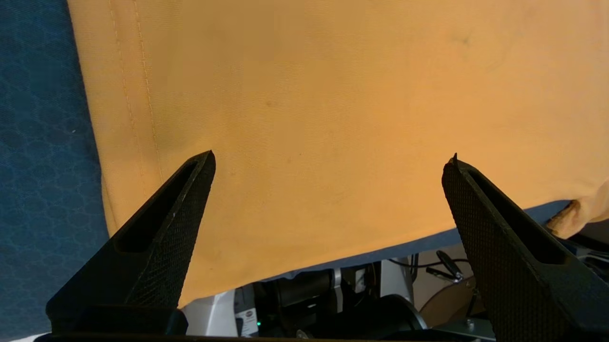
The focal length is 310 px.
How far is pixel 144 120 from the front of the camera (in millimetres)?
125

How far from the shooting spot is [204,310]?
54.9 cm

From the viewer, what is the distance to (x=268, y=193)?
0.160 meters

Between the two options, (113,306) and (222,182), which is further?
(222,182)

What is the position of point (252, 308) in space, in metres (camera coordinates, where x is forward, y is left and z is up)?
(0.630, 0.108, -0.268)

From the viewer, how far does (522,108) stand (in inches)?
8.83

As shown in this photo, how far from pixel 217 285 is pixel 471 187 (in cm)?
13.6

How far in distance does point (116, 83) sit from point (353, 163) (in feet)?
0.392

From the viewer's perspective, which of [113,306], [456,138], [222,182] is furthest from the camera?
[456,138]

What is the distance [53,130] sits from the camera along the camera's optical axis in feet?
0.382

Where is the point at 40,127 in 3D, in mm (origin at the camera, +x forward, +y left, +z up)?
(114, 99, 18)

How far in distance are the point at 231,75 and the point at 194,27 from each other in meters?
0.023

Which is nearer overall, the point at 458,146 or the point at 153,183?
the point at 153,183

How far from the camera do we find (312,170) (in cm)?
16.8

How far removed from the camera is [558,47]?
0.221 m

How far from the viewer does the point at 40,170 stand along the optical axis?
0.393 ft

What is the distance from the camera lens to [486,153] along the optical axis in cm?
22.1

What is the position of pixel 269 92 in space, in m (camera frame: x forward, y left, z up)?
(0.146, 0.017, 0.040)

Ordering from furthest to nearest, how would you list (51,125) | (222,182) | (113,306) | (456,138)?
(456,138) > (222,182) > (51,125) > (113,306)

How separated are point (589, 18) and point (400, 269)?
0.577 meters

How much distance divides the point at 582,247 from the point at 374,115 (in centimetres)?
147.4

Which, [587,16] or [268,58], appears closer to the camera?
[268,58]

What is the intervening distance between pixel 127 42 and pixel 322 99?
87 millimetres
